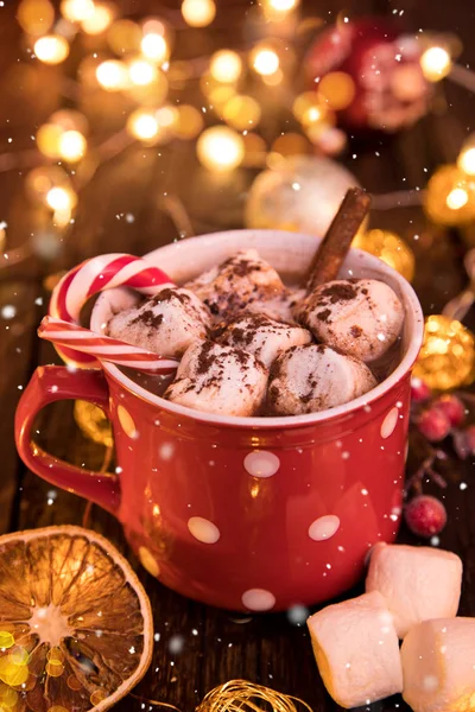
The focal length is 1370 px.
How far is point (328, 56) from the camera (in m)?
0.566
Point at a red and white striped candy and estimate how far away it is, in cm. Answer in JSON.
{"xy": [103, 347], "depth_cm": 38.2}
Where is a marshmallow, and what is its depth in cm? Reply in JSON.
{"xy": [356, 650], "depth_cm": 38.5}
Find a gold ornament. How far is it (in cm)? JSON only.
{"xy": [388, 250], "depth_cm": 52.3}
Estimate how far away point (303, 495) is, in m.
0.380
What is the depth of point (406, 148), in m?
0.612
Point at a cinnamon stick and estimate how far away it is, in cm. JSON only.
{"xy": [339, 239], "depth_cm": 42.1}
